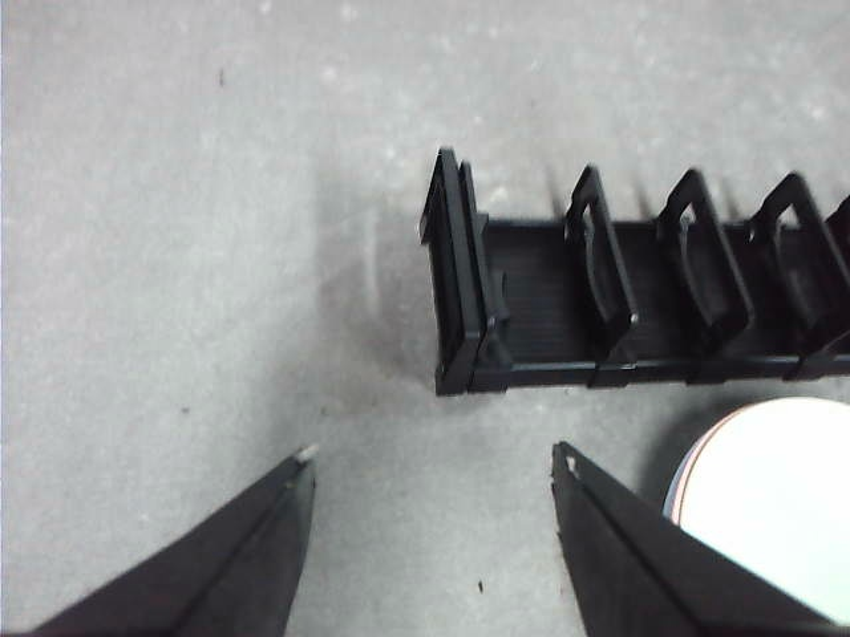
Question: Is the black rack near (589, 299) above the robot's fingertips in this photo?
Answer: Yes

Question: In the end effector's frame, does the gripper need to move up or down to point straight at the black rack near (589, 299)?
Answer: Down

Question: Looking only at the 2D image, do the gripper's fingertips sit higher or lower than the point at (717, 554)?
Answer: Higher

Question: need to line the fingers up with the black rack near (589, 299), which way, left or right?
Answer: Right

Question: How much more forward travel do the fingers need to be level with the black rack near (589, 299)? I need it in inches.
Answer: 9.8 in

